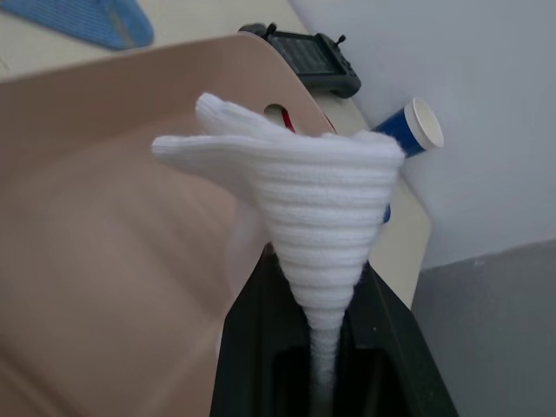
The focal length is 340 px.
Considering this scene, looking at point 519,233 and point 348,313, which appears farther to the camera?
point 519,233

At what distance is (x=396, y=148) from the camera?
2.43 inches

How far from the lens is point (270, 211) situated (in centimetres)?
6.1

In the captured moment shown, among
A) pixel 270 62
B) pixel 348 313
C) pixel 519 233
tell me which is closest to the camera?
pixel 348 313

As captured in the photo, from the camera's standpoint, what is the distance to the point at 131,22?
0.29 meters

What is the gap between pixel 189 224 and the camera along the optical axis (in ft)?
0.85

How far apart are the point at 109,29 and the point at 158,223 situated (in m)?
0.17

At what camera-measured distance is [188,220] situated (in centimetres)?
26.0

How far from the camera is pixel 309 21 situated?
54.8cm

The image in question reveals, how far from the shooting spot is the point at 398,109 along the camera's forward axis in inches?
21.82

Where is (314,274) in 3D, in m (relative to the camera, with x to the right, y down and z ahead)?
(0.006, 0.012, 0.059)

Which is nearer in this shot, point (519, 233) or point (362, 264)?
point (362, 264)

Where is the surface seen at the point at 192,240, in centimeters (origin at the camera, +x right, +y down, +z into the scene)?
(-6.5, 2.6, 25.7)

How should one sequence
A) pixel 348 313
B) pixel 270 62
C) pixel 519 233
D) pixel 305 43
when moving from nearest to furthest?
1. pixel 348 313
2. pixel 270 62
3. pixel 305 43
4. pixel 519 233

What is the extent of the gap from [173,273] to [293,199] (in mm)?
200

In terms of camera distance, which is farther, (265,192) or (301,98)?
(301,98)

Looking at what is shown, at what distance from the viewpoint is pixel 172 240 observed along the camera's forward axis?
0.805 feet

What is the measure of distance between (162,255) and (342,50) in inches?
18.20

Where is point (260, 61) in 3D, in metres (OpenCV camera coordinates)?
(-0.014, -0.110, 0.258)

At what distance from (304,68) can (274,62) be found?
0.603 feet

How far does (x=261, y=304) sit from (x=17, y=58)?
0.857 ft

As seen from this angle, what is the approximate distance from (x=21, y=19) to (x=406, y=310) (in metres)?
0.30

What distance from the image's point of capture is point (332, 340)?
59mm
